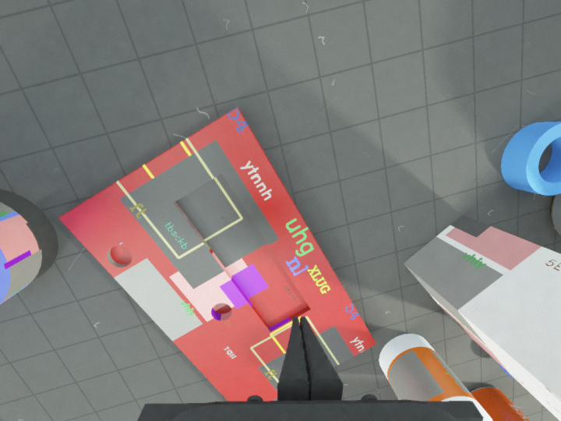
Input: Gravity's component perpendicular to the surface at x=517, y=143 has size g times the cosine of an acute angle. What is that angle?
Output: 90°.
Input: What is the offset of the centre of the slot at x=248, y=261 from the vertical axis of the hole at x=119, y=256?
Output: 8.5 centimetres.
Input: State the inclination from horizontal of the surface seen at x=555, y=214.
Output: 89°.
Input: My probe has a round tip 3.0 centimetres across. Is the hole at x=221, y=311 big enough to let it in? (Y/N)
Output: N.
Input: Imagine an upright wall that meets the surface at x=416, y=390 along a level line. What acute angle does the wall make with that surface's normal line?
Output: 90°.
